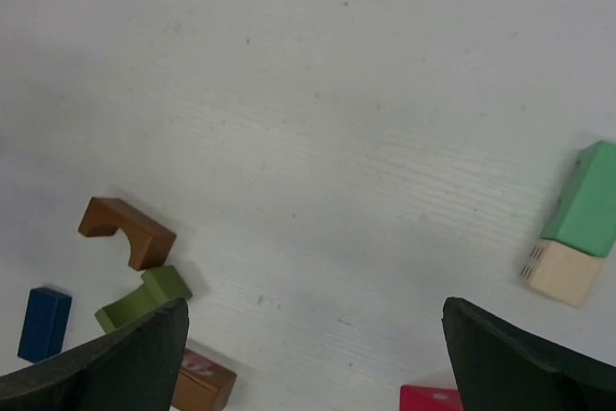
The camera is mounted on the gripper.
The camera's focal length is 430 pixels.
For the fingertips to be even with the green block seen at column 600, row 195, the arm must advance nine centimetres.
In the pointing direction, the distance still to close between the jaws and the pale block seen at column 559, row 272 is six centimetres.
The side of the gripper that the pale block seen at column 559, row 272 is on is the right.
